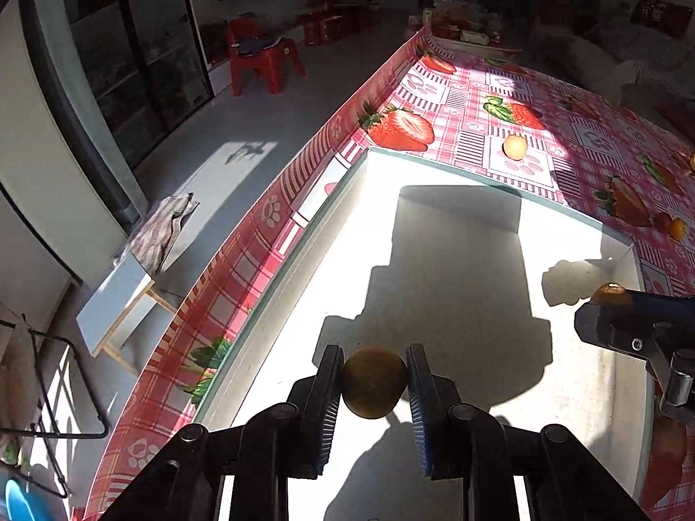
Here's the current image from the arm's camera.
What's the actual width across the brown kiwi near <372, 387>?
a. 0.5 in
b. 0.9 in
b.
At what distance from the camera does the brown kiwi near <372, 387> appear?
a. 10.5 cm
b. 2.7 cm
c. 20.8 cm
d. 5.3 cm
a.
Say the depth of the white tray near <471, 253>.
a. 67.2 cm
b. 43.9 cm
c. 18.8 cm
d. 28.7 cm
c.
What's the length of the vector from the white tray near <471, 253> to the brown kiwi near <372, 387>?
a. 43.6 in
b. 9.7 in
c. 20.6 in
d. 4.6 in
d.
